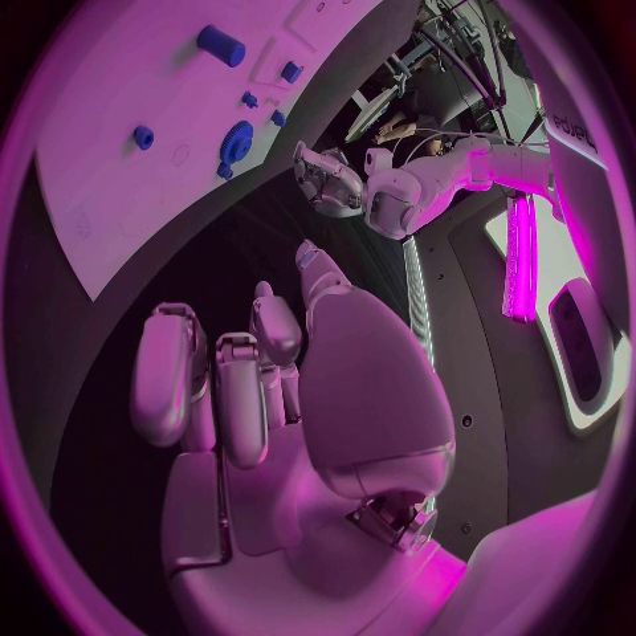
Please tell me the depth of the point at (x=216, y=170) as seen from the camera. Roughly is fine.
About 0.22 metres.
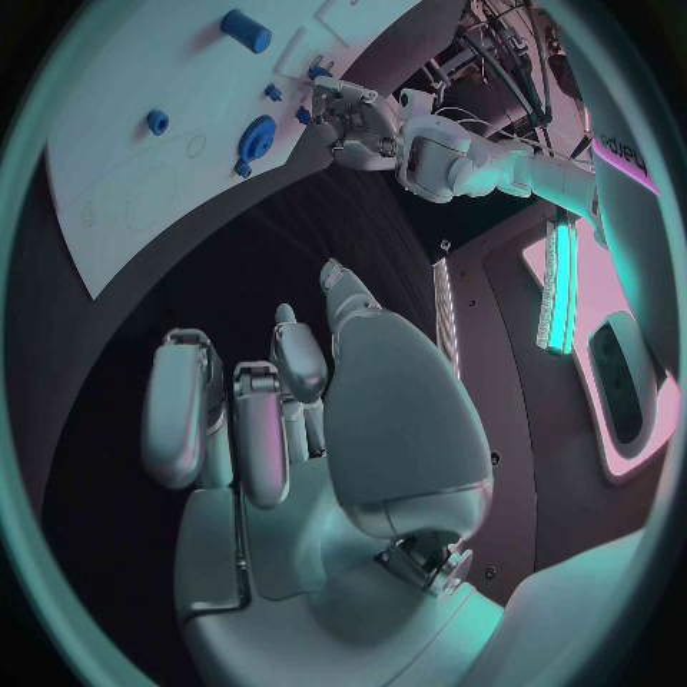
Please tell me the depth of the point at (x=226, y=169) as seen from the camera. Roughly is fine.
About 0.20 metres.
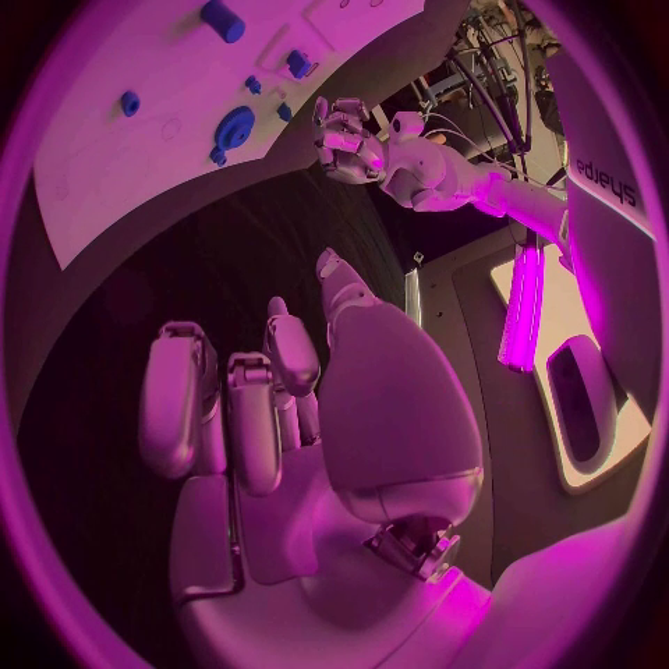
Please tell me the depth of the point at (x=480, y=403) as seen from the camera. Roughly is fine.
About 1.14 metres.
